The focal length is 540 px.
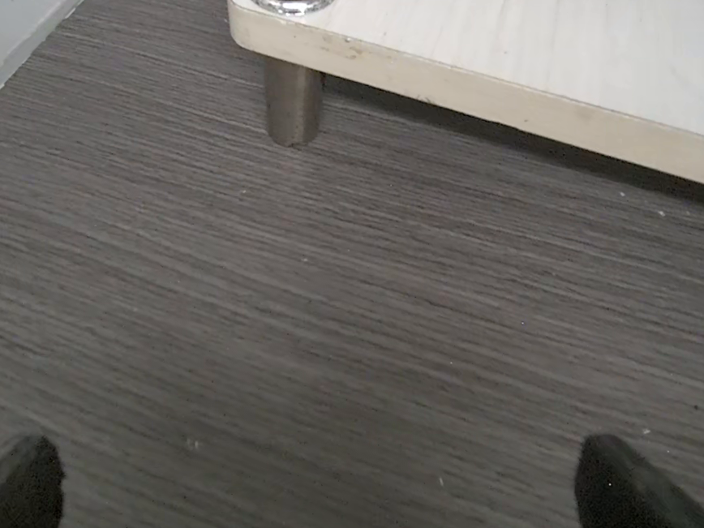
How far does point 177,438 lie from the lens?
0.166m

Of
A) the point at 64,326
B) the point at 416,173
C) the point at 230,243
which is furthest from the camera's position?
the point at 416,173

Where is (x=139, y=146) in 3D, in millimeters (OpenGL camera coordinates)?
(-88, 46, -216)

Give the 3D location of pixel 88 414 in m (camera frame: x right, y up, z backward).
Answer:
(-0.078, -0.040, -0.166)

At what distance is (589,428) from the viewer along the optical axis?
0.180 meters

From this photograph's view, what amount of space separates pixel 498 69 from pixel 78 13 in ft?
0.701

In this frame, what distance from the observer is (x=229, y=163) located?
0.215m

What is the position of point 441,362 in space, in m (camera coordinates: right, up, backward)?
(0.028, -0.027, -0.185)

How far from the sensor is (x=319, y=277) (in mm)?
195

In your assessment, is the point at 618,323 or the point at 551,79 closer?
the point at 551,79

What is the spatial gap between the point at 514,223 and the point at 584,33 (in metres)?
0.070

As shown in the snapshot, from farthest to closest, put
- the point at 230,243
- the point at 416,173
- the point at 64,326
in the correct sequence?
the point at 416,173 > the point at 230,243 > the point at 64,326

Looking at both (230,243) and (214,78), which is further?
(214,78)

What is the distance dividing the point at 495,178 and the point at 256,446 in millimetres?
132

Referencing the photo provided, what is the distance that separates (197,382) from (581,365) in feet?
0.400

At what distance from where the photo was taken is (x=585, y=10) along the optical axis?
176 mm

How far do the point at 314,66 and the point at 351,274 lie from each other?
2.72 inches

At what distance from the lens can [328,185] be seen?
21.5 cm

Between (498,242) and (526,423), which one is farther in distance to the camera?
(498,242)

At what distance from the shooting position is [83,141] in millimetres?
214

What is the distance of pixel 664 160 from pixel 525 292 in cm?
6.1

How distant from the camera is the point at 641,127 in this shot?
155 mm

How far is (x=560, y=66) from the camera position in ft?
0.527
